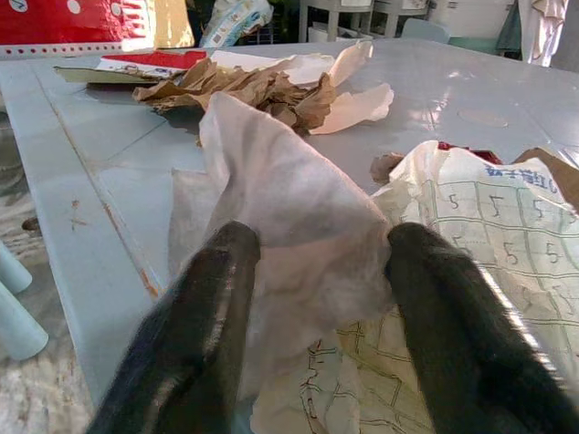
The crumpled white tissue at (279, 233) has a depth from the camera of 10.7 centimeters.
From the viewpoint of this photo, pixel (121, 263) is 15.5 centimeters away.
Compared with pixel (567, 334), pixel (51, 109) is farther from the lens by 19.7 centimeters.
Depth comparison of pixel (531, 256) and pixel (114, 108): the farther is pixel (114, 108).
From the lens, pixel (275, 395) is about 9.9 centimeters away.
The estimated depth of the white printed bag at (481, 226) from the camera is 11.2 centimeters.
